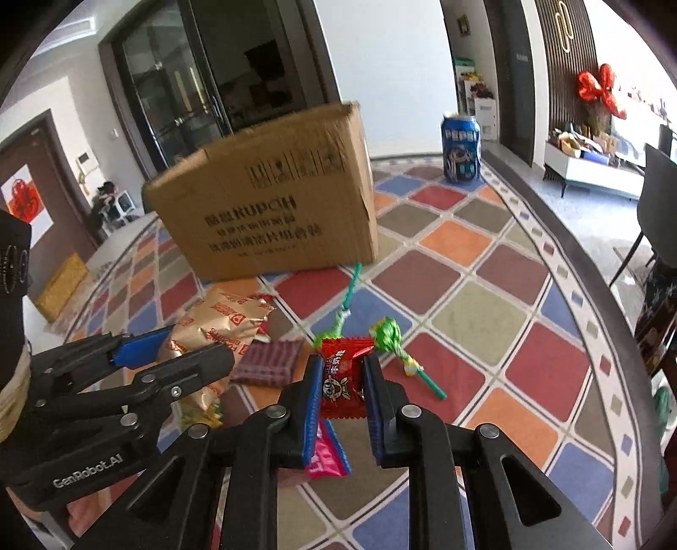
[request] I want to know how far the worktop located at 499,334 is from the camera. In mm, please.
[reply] About 182 millimetres.
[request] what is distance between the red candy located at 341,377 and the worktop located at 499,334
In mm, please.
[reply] About 146 millimetres.
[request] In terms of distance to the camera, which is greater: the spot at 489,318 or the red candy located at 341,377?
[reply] The spot at 489,318.
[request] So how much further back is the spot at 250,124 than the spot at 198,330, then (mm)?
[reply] About 2695 millimetres.
